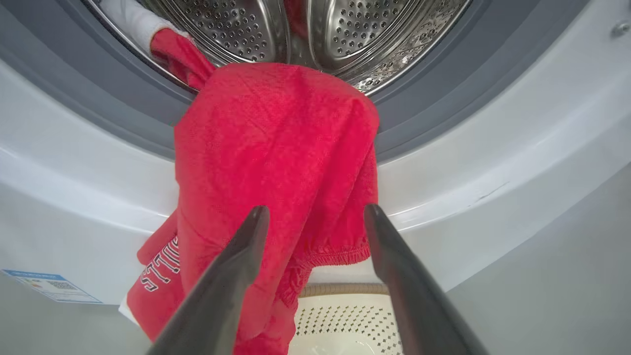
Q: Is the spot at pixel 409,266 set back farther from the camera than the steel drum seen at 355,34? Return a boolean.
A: false
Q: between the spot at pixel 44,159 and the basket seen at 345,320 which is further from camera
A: basket seen at 345,320
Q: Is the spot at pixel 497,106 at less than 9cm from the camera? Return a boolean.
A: false
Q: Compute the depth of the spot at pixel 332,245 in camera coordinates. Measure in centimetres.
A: 17.7
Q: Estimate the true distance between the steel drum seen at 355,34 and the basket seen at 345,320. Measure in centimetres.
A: 48.6
